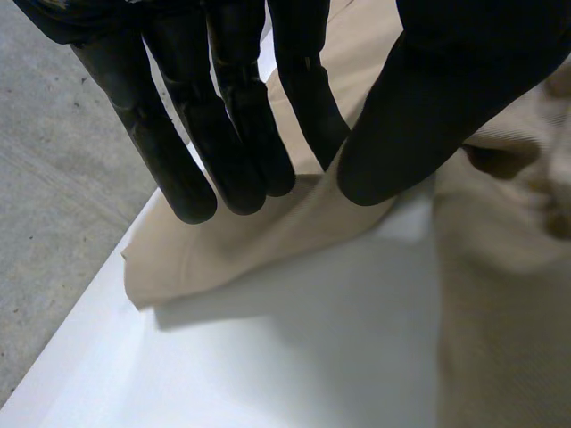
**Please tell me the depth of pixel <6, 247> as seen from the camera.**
40.6 cm

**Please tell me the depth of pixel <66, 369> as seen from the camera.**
33.5 cm

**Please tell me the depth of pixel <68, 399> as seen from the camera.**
29.4 cm

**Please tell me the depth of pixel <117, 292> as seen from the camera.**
37.8 cm

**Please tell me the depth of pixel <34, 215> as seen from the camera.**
42.9 cm

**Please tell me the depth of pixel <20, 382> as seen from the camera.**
38.9 cm

